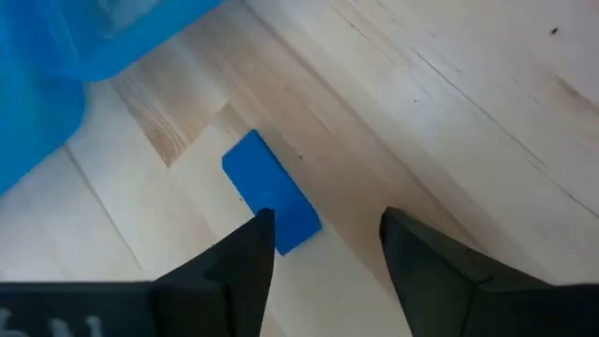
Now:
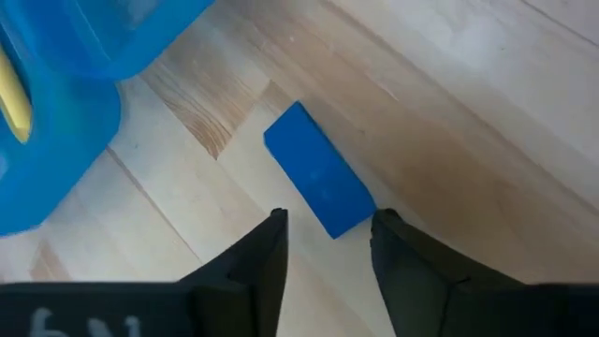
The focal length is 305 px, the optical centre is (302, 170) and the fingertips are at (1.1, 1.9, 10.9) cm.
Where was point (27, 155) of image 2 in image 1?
out of view
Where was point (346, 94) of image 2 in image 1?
[293, 124]
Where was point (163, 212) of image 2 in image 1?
[109, 214]
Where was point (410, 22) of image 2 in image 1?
[348, 71]
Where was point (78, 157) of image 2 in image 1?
[33, 151]
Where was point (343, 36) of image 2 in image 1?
[293, 73]
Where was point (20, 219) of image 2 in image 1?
out of view
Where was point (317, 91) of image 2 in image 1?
[269, 118]
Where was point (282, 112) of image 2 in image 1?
[239, 137]
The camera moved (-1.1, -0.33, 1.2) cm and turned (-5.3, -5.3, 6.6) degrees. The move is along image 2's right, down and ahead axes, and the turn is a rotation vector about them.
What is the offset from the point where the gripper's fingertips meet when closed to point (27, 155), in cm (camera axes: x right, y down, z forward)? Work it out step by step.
Same point in image 1: out of view, so can't triangulate
Estimated depth ≈ 13.1 cm
Right of the camera ≈ -12.0 cm
Down from the camera ≈ -0.6 cm
From the fingertips = (right, down, depth) - fingertips = (-12.0, -0.6, 13.1) - (1.1, 1.9, 10.9) = (-13.1, -2.5, 2.2) cm
Between the fingers? no
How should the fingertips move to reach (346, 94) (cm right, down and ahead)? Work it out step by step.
Same point in image 1: (293, 124)
Lens distortion: small
Corrected for the turn = (293, 124) rotated by (5.3, 5.3, -6.6) degrees = (314, 94)
Shift in x = 314 - 346 = -32 px
Pixels from centre = 314 - 302 = 12 px
Depth = (focal length · move right - pixels from centre · move ahead) / shift = (305 · (-1.1) - 12 · 1.2) / (-32) = (-335.5 - 14.4) / (-32) = -349.9 / (-32) = 10.9 cm
Right of the camera = (x - centre x) · depth / focal length = (346 - 302) · 10.9 / 305 = 1.6 cm
Down from the camera = (y - centre y) · depth / focal length = (94 - 170) · 10.9 / 305 = -2.7 cm
From the fingertips = (right, down, depth) - fingertips = (1.6, -2.7, 10.9) - (1.1, 1.9, 10.9) = (0.5, -4.6, 0.0) cm
Between the fingers? no
